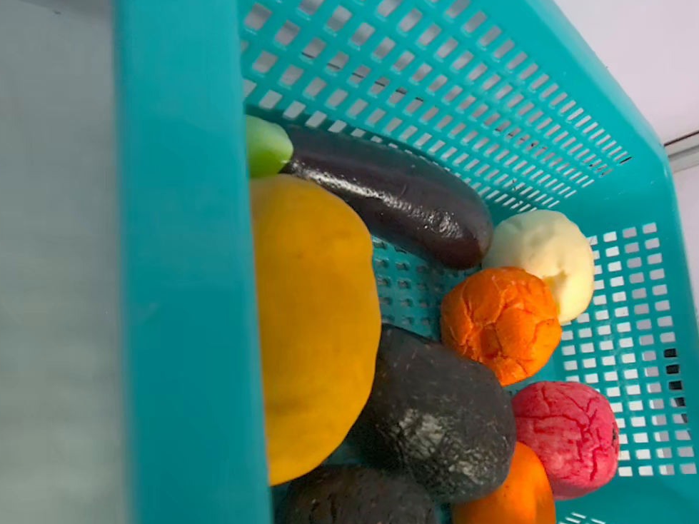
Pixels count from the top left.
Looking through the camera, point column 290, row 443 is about 12.5cm away.
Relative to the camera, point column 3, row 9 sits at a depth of 16.9cm.
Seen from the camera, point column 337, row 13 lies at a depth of 17.0cm.
